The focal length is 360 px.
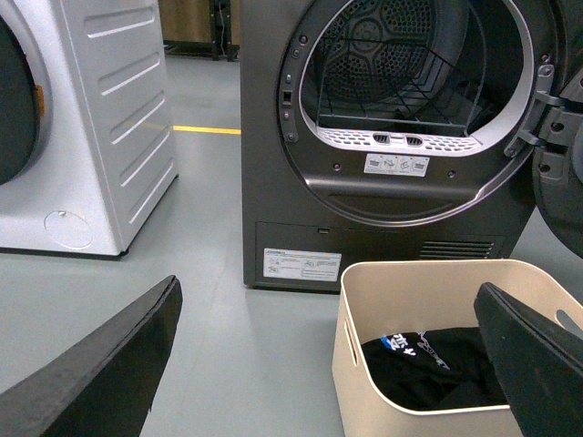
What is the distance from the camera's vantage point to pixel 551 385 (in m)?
0.07

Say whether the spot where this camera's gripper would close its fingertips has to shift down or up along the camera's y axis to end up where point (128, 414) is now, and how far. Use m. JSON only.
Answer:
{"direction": "down", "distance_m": 0.021}

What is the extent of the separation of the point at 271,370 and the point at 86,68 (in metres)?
0.69

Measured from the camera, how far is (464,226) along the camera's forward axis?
2.428 ft

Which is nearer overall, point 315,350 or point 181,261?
point 315,350

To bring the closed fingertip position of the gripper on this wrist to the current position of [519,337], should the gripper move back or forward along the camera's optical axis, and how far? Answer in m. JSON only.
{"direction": "back", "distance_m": 0.019}

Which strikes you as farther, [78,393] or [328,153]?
[328,153]

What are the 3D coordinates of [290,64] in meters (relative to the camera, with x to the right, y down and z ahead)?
(-0.002, -0.257, 0.583)

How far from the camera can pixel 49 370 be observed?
0.06 meters

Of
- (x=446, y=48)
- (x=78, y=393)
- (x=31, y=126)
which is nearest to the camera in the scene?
(x=78, y=393)

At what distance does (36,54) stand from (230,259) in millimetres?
582

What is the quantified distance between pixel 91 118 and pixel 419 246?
2.404 feet

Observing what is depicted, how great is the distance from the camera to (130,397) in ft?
0.26

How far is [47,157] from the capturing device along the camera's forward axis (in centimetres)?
76.8

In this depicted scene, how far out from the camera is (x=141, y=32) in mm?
936

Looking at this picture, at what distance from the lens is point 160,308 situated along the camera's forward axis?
8.8 cm

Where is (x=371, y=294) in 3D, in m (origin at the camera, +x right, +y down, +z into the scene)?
(0.143, 0.127, 0.652)

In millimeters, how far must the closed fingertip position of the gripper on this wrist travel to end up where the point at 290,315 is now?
719

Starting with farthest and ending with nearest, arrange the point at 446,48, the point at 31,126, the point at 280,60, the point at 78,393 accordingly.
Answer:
the point at 446,48 → the point at 31,126 → the point at 280,60 → the point at 78,393

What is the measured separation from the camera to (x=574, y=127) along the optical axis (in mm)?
583

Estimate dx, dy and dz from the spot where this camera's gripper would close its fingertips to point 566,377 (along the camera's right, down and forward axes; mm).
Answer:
(45, 9, -31)

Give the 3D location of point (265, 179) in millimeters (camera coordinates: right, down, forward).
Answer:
(-49, -84, 698)

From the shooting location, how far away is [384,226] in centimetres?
73.6

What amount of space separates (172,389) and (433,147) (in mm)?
652

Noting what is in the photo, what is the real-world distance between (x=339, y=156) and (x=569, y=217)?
41.8cm

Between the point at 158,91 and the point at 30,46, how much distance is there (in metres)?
0.45

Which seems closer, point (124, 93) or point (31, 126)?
point (31, 126)
